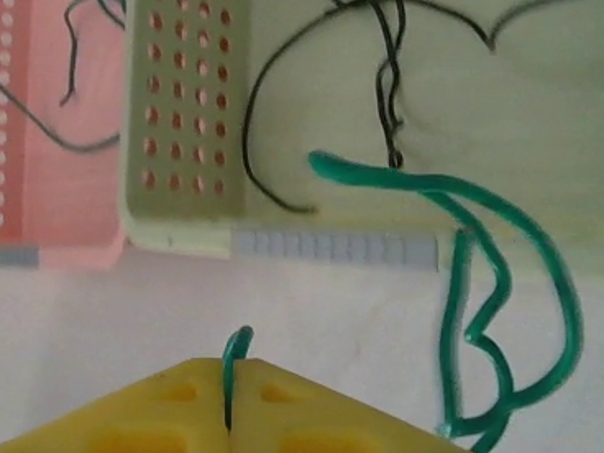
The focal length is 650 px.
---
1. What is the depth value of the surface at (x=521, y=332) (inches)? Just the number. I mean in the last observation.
10.6
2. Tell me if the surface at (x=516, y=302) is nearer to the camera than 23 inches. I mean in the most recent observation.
yes
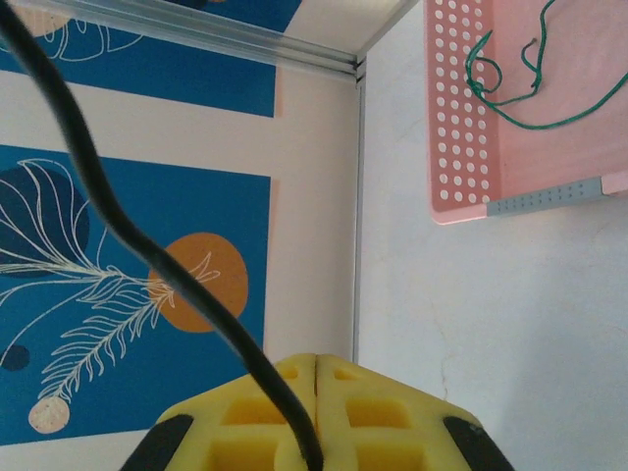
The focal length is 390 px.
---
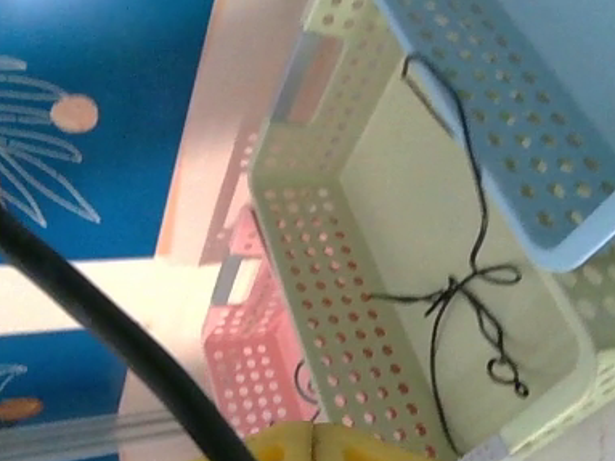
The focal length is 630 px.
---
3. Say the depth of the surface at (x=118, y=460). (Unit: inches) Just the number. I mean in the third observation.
35.7
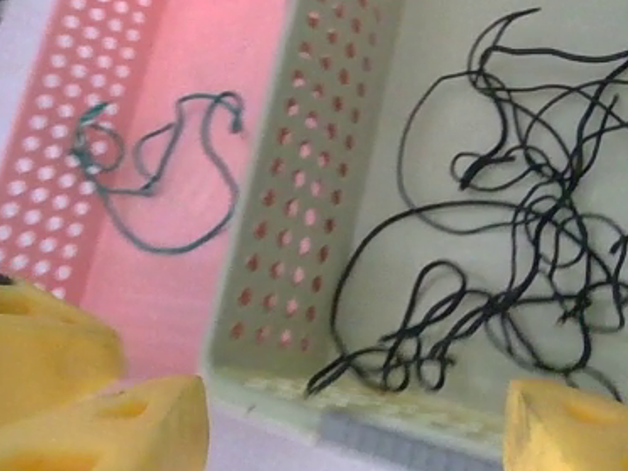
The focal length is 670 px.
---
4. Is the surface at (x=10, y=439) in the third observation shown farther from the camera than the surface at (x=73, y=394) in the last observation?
yes
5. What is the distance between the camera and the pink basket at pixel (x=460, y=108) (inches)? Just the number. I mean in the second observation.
14.1
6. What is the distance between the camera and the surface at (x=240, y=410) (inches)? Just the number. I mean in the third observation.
24.1
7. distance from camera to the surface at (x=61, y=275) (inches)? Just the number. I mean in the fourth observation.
17.7
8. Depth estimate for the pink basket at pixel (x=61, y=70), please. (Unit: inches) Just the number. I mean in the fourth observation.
17.3
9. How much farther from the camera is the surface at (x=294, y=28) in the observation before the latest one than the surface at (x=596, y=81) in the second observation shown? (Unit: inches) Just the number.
7.7
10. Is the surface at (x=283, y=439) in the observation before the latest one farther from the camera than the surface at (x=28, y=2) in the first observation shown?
no
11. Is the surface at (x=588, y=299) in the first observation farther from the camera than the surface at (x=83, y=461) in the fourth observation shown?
yes
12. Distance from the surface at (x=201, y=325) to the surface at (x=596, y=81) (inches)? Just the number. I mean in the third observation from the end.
22.7
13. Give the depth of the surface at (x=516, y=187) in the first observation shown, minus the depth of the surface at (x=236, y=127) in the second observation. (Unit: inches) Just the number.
-15.6
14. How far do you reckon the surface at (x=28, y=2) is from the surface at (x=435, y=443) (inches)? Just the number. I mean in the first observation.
18.8
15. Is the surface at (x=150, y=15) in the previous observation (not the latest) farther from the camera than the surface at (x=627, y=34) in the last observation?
yes
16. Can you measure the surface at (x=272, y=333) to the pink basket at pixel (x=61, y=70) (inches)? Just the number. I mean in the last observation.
10.0
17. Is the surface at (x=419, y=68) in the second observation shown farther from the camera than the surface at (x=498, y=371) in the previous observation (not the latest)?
yes
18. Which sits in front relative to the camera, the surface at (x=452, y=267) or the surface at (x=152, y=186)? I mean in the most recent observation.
surface at (x=452, y=267)
